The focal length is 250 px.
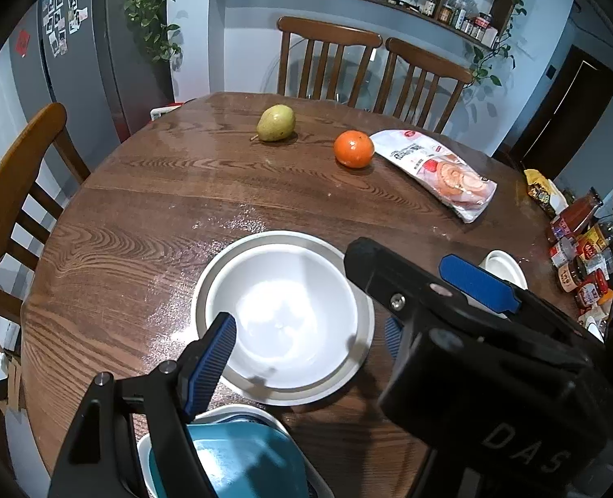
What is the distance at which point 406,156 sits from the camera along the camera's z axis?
1.194ft

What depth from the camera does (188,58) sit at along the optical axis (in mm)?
859

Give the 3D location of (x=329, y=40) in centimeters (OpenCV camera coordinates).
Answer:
(8.8, -87.4, 77.2)

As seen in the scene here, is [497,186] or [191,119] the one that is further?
[497,186]

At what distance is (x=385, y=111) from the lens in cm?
111.6

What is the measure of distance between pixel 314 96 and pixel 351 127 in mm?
736

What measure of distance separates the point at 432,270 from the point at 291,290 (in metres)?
0.183

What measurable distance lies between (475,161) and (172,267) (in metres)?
0.636

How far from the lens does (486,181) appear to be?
0.322 meters

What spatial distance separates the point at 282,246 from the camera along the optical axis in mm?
219

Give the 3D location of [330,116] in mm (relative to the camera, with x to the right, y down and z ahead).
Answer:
(47, -263, 446)

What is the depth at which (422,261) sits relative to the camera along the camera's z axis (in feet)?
0.956

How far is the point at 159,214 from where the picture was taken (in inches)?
10.89

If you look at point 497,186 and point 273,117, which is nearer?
point 273,117

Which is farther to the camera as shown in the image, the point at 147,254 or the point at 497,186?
the point at 497,186

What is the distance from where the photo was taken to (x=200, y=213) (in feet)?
0.936

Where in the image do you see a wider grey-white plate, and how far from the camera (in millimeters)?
(356, 364), 165 millimeters

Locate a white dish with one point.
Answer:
[283,311]

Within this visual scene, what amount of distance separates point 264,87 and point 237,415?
4.733 feet

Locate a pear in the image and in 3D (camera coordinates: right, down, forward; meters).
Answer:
[275, 123], at (-0.047, -0.188, 0.339)

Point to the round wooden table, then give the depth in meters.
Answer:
(142, 230), 0.261 meters
